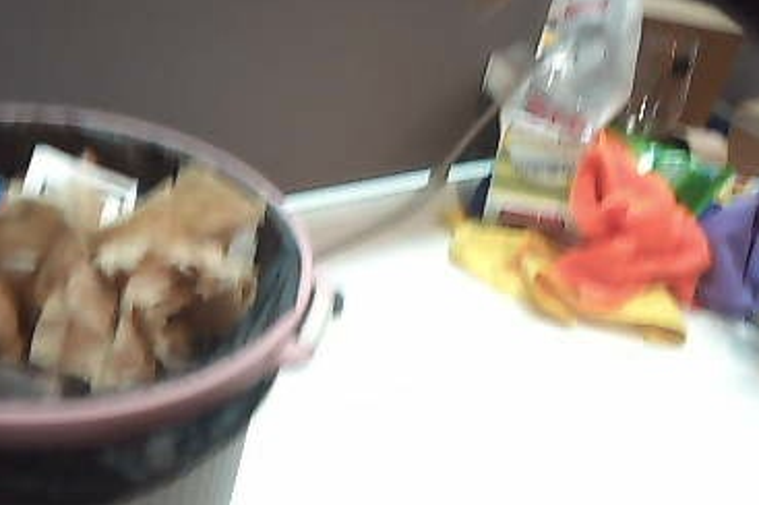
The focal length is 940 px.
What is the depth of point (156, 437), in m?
0.358
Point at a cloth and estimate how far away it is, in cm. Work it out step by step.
Location: (751, 278)
Endpoints: (749, 195), (749, 315)
Size in the image = 315 − 195 = 120 px
Physical size ≈ 13.2 cm
Depth = focal length × physical size ÷ size in the image = 940 × 13.2 ÷ 120 = 103.4 cm
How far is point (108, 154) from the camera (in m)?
0.529
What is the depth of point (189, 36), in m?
0.815
